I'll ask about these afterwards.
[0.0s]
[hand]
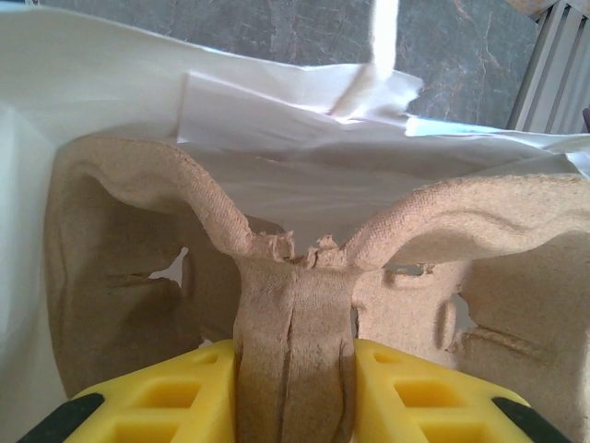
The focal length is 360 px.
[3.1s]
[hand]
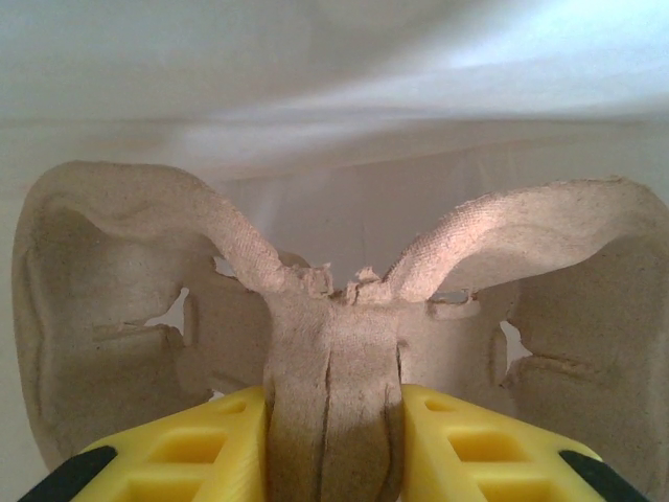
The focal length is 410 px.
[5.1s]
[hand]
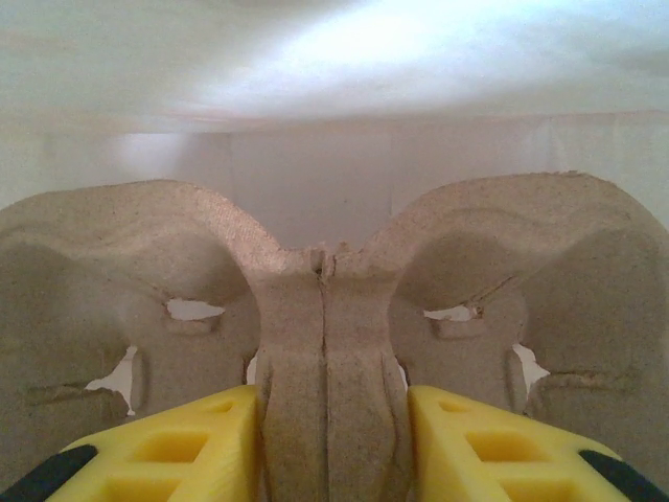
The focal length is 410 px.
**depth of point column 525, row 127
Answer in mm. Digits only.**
187

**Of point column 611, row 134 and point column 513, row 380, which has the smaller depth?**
point column 513, row 380

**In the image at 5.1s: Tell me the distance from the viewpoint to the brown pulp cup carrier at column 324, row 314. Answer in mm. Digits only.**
80

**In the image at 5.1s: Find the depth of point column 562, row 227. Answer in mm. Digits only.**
91

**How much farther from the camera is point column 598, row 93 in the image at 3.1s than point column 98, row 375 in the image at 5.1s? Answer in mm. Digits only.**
137

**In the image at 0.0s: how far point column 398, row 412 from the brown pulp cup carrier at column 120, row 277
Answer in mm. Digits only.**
99

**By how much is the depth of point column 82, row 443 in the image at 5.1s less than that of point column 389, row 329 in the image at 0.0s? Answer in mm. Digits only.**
62

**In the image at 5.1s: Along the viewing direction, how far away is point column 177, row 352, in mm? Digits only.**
123

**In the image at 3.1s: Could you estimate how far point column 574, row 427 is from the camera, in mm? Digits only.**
124

